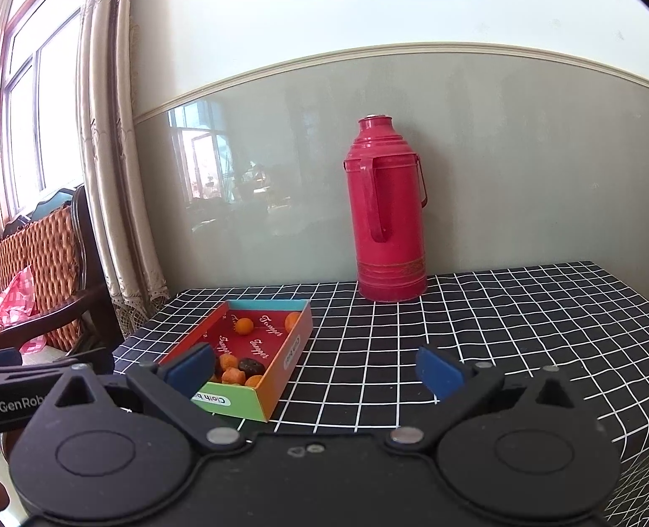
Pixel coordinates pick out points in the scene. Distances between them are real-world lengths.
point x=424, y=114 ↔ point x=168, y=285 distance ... 85.8 cm.
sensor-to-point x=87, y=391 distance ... 6.3 cm.
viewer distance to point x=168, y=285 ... 88.2 cm.
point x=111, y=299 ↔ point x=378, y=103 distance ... 87.4 cm.
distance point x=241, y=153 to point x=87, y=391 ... 74.7 cm.
